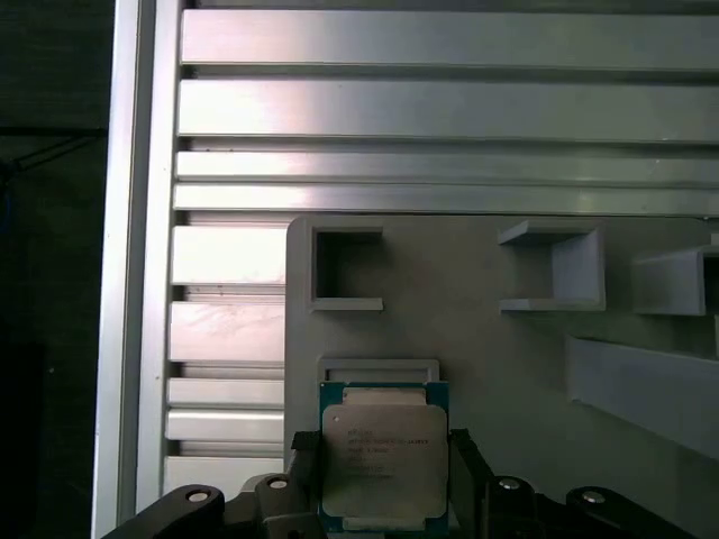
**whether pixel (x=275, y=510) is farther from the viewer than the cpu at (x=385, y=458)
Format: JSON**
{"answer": false}

